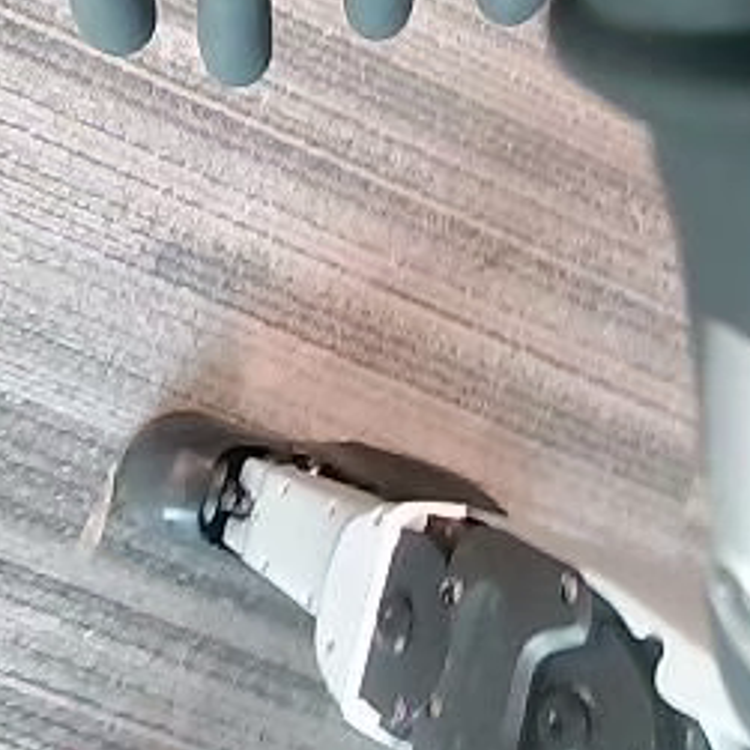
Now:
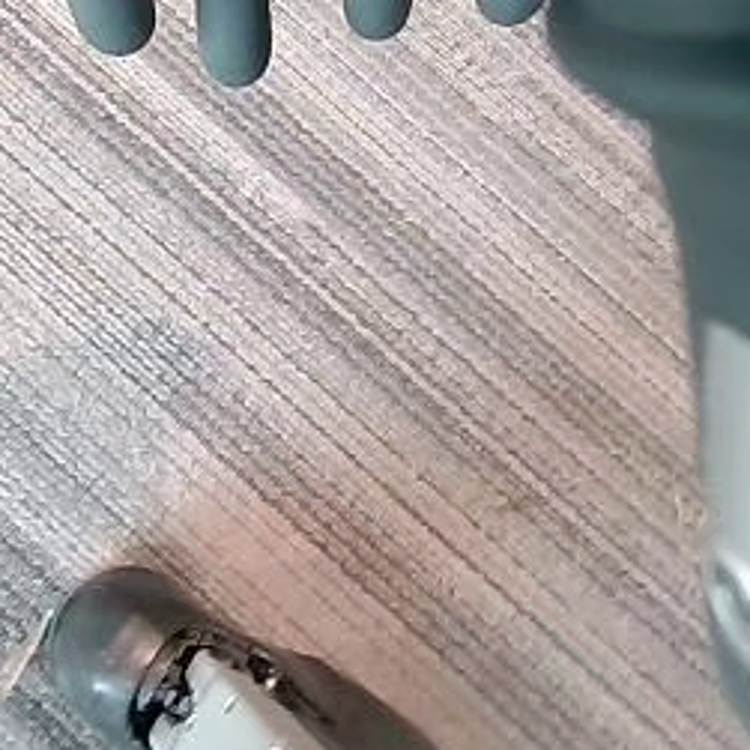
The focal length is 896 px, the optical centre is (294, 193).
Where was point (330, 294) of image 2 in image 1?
[274, 127]
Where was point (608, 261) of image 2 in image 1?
hidden
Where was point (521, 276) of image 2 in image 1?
[452, 56]
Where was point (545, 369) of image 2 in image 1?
[491, 133]
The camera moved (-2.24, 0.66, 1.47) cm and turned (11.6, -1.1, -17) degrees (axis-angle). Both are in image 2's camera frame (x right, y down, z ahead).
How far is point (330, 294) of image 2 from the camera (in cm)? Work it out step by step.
Match in image 1: (274, 127)
Lens distortion: small
With the camera's turn undone = (274, 127) rotated by (-11.6, 1.1, 17) degrees = (284, 306)
Parallax in x = 284 - 330 = -46 px
Pixels from centre = 284 - 294 = -10 px
Depth = (focal length * move right - pixels from centre * move ahead) / parallax = (896 * (-2.24) - (-10) * 1.47) / (-46) = (-2007.04 - (-14.7)) / (-46) = -1992.34 / (-46) = 43.3 cm
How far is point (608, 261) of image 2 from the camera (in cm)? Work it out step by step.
Match in image 1: hidden, so can't triangulate
Depth ~ 45.6 cm
